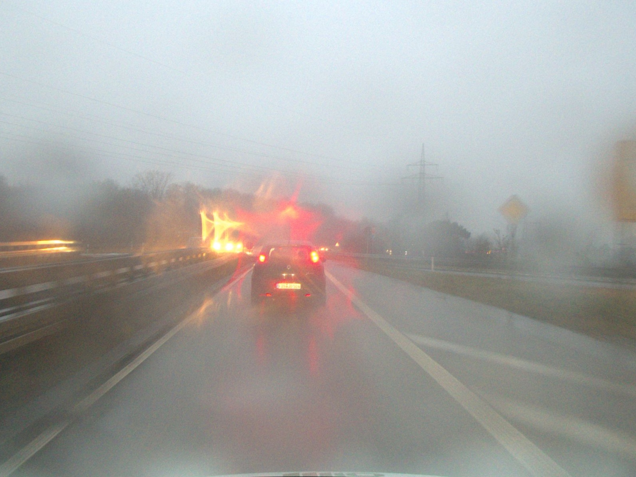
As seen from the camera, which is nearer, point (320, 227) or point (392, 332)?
point (392, 332)

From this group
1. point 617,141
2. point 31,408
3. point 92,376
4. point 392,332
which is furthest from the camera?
point 617,141

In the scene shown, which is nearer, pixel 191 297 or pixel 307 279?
pixel 307 279

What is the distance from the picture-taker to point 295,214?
42.8 feet

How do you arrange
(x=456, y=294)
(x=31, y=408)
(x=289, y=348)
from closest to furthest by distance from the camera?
(x=31, y=408) < (x=289, y=348) < (x=456, y=294)

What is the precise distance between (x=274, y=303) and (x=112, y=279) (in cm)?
323

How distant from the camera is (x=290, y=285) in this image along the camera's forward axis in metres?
12.9

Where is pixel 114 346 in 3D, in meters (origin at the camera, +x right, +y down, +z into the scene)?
(-2.68, 1.36, 8.41)

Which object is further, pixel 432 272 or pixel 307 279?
pixel 432 272

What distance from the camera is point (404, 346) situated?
9399mm

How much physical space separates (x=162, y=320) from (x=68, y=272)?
280 centimetres

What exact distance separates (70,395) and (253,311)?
21.8 ft

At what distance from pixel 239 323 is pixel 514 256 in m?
8.53

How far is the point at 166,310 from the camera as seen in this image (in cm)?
1232

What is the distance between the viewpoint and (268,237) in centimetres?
1279

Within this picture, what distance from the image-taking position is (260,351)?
12.7 meters

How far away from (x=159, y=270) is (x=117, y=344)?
6.76 meters

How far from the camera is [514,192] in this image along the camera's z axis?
1758 cm

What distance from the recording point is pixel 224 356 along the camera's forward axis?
7.79 metres

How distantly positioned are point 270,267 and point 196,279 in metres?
8.20

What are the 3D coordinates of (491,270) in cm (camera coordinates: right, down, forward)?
(473, 84, 1768)

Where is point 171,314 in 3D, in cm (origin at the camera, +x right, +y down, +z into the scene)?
(-281, 139, 1220)

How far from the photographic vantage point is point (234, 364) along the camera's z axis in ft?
25.2
